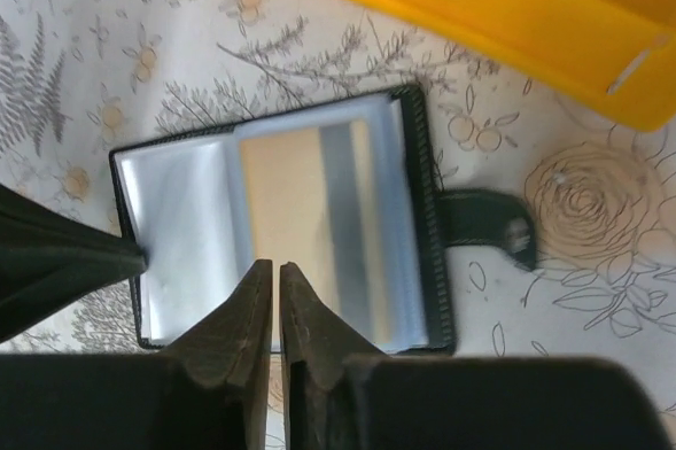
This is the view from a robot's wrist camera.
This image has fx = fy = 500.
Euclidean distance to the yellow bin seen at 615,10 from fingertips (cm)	11.3
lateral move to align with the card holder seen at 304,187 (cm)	right by 1.2
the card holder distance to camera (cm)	21.1
